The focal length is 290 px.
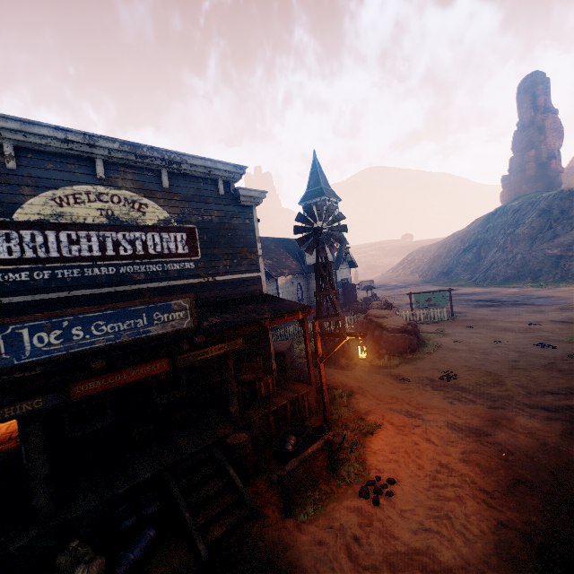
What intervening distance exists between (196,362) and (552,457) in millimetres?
8507

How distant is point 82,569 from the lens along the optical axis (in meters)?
4.66

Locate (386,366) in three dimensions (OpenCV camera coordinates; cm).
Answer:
(473, 379, 1370)

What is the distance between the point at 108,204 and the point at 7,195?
1.94 meters

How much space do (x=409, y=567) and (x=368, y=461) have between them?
2609 mm

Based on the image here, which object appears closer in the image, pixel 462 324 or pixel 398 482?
pixel 398 482

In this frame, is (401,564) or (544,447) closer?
(401,564)

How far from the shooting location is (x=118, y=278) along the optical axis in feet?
25.2

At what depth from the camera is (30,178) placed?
656cm

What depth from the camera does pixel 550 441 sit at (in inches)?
279

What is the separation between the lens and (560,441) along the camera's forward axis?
7.04 m

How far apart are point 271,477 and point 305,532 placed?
111 centimetres

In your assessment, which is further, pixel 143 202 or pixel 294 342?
pixel 294 342

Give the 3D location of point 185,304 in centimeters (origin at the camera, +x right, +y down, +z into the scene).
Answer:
(-242, 42, 682)

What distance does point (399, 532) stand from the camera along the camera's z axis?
5.19m

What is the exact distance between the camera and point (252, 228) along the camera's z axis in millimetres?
10820

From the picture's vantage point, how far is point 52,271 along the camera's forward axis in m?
6.74

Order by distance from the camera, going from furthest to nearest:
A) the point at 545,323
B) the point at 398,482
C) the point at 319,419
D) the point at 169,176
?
the point at 545,323, the point at 319,419, the point at 169,176, the point at 398,482

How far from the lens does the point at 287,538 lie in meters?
5.34

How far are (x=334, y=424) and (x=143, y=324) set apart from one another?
6337mm

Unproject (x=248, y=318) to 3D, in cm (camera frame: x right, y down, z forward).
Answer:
(-105, 88, 792)

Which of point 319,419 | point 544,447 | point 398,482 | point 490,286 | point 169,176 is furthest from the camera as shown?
point 490,286

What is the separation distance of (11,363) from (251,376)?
230 inches
